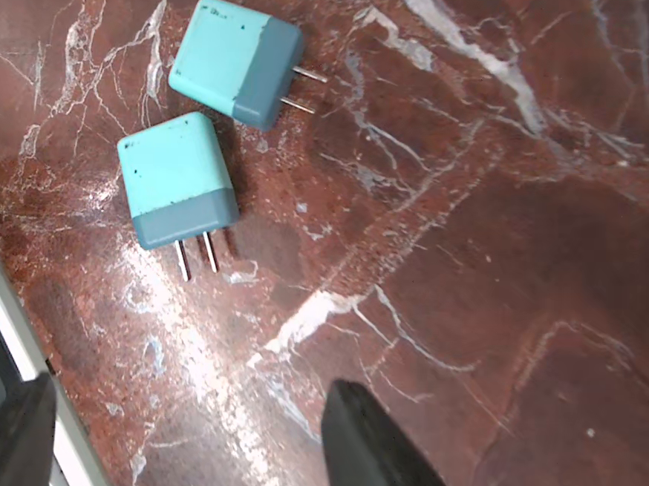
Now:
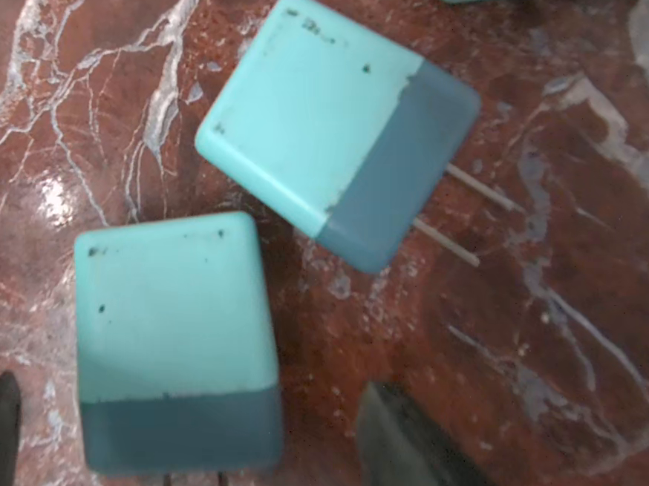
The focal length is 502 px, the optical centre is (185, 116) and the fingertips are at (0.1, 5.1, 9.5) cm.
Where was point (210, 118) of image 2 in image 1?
[173, 68]
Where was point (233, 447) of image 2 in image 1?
[208, 217]
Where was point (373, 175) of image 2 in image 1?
[252, 78]
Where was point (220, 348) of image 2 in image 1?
[194, 175]
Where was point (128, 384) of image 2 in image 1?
[153, 202]
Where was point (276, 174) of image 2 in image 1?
[208, 88]
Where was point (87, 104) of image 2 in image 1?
[113, 80]
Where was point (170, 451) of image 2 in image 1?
[178, 226]
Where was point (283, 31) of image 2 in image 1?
[201, 17]
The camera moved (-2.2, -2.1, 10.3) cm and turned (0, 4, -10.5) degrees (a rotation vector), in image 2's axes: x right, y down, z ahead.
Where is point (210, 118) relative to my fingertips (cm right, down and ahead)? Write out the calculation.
In image 1: (173, 68)
Lens distortion: small
With the camera's turn undone = (173, 68) rotated by (0, -4, 10.5) degrees = (147, 63)
Disparity in x = 147 - 210 = -63 px
Pixels from centre = 147 - 185 = -38 px
Depth = (focal length · move right - pixels from centre · move ahead) / disparity = (502 · (-2.2) - (-38) · 10.3) / (-63) = (-1104.4 - (-391.4)) / (-63) = -713 / (-63) = 11.3 cm
Right of the camera = (x - centre x) · depth / focal length = (210 - 185) · 11.3 / 502 = 0.6 cm
Down from the camera = (y - centre y) · depth / focal length = (118 - 116) · 11.3 / 502 = 0.0 cm
From the fingertips = (right, down, depth) - fingertips = (0.6, 0.0, 11.3) - (0.1, 5.1, 9.5) = (0.5, -5.1, 1.8) cm
Would closing now pinch that exact spot? no
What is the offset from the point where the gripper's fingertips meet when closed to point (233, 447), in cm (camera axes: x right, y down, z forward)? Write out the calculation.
In image 1: (208, 217)
Lens distortion: small
With the camera's turn undone = (208, 217) rotated by (0, -4, 10.5) degrees = (154, 216)
Disparity in y = 216 - 447 = -231 px
Pixels from centre = 216 - 116 = 100 px
Depth = (focal length · move down - pixels from centre · move ahead) / disparity = (502 · (-2.1) - 100 · 10.3) / (-231) = (-1054.2 - 1030) / (-231) = -2084.2 / (-231) = 9.0 cm
Right of the camera ≈ 0.9 cm
Down from the camera ≈ 5.5 cm
From the fingertips = (right, down, depth) - fingertips = (0.9, 5.5, 9.0) - (0.1, 5.1, 9.5) = (0.8, 0.4, -0.5) cm
Would closing now pinch that exact spot? yes
